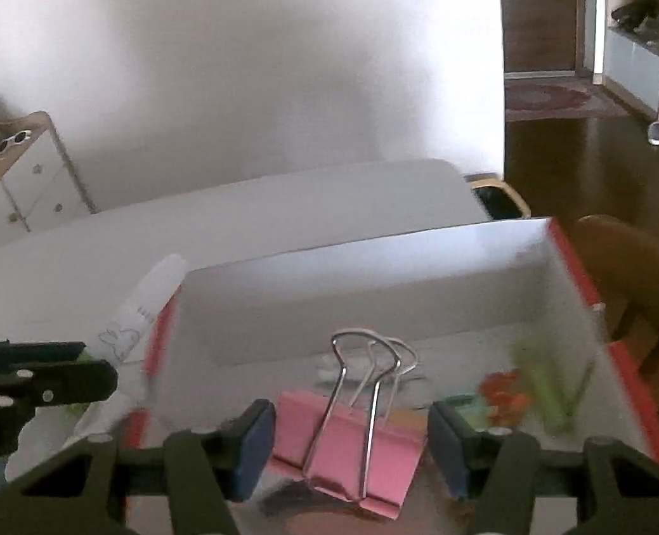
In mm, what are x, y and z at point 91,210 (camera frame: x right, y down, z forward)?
(-743, -188, 1335)

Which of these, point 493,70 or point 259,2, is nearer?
point 259,2

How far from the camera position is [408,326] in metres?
0.366

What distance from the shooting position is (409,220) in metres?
0.505

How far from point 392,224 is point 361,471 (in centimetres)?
40.0

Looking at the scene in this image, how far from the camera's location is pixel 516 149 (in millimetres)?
1981

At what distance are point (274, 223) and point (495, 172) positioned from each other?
3.306ft

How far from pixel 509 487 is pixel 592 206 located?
1856 millimetres

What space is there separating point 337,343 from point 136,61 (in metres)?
1.069

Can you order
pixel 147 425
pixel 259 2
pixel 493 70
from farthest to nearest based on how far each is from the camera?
pixel 493 70, pixel 259 2, pixel 147 425

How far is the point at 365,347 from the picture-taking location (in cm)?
37.2

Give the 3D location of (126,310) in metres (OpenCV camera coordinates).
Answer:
(-0.096, 0.019, 0.209)

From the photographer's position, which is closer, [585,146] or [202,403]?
[202,403]

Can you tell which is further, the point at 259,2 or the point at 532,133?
the point at 532,133

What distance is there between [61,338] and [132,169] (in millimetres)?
936

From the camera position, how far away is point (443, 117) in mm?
1235

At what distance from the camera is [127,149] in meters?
1.245

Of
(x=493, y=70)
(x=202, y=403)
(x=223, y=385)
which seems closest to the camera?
(x=202, y=403)

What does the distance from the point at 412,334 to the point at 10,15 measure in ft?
4.368

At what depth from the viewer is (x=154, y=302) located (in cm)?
21.9

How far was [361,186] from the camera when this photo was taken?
0.571 meters

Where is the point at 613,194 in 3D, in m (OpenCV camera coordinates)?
(1.146, -0.318, 1.657)

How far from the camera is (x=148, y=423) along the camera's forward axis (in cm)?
23.9
